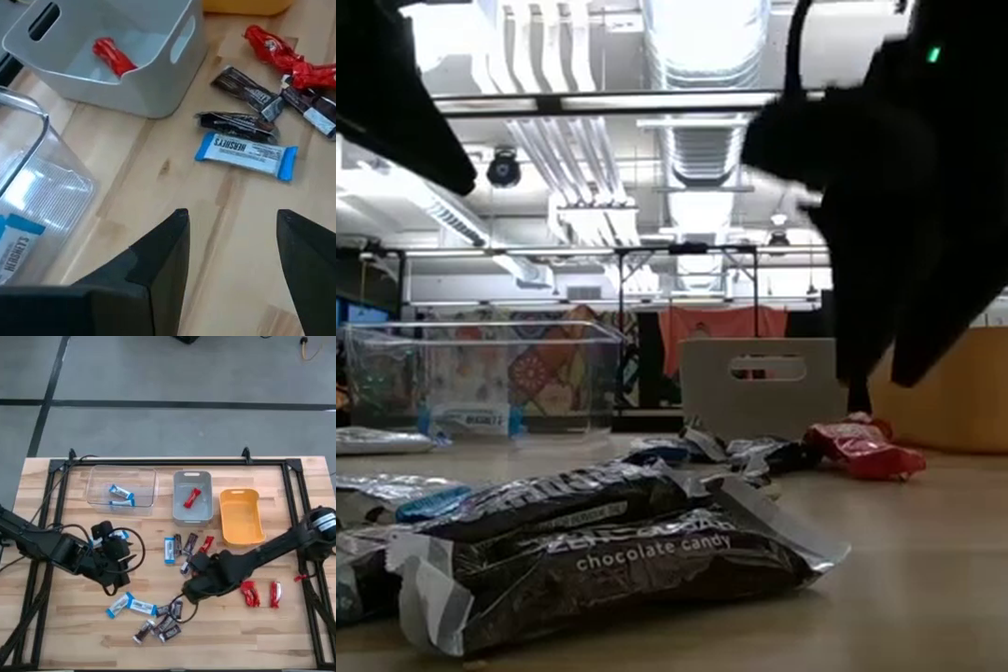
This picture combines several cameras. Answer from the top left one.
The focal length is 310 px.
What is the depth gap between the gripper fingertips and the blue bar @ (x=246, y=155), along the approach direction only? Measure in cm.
Ignoring sideways offset, the blue bar @ (x=246, y=155) is ahead of the fingertips along the approach axis by 17.5cm.

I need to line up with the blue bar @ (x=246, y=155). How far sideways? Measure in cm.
Measured left/right from the fingertips, the blue bar @ (x=246, y=155) sits 2.6cm to the right.

